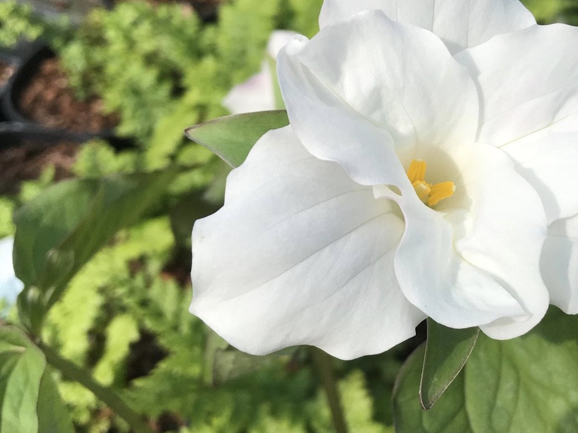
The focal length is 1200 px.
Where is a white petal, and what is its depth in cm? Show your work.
Pixel: (299, 258)
Endpoints: (227, 192), (396, 343)
Span in pixels = √((396 − 227)² + (343 − 192)²) = 227 px
Actual span ≈ 4.5 cm
Distance = focal length × actual span / span in pixels = 1200 × 4.5 / 227 = 23.8 cm
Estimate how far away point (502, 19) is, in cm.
25.9
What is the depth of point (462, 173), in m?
0.268
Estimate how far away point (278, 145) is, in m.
0.240
